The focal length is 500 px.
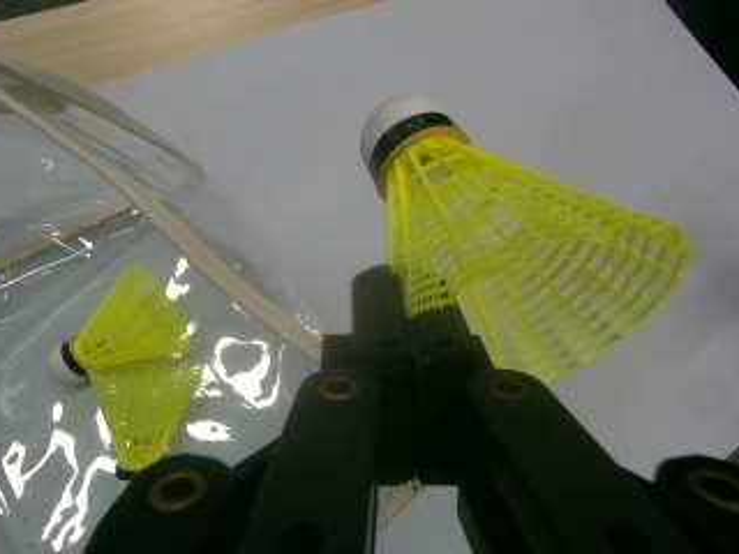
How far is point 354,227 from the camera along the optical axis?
397 mm

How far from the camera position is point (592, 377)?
1.340 ft

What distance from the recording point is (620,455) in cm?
39.4

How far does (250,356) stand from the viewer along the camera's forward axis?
0.343 m

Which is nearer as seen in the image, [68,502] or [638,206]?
[68,502]

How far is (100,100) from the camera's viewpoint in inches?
9.82

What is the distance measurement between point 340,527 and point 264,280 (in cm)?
32.6

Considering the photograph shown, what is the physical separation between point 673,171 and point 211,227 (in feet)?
1.436

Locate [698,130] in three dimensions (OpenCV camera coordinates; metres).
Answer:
(0.335, -0.150, 0.523)

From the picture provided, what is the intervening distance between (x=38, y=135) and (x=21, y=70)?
0.179 metres

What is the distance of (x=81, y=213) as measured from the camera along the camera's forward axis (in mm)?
341

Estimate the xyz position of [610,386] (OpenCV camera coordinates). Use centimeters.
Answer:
(19.3, 8.8, 41.0)

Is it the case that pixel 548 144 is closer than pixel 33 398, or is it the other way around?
pixel 33 398

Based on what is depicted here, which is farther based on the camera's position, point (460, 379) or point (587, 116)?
point (587, 116)

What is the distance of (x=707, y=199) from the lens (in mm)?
498

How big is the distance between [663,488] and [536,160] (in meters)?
0.440

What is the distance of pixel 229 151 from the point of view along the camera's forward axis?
38.9 centimetres
